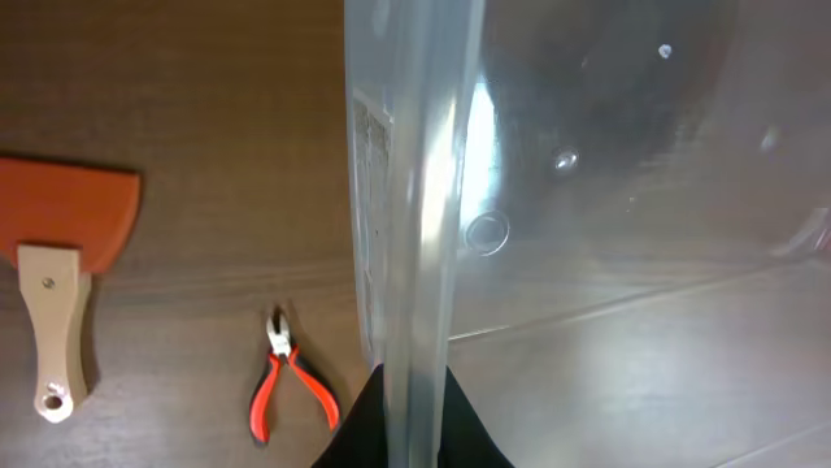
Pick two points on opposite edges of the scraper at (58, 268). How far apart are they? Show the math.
True span ≈ 17.4 cm
Opposite edges: (40, 413), (71, 167)
Apparent span = √((71 − 40)² + (413 − 167)²) = 248 px
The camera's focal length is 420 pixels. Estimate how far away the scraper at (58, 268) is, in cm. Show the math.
Depth = focal length × true span ÷ apparent span = 420 × 17.4 ÷ 248 = 29.5 cm
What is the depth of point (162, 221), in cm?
28.9
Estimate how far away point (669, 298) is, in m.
0.351
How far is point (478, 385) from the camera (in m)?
0.346
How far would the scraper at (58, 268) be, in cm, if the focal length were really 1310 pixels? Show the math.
Depth = focal length × true span ÷ apparent span = 1310 × 17.4 ÷ 248 = 91.9 cm
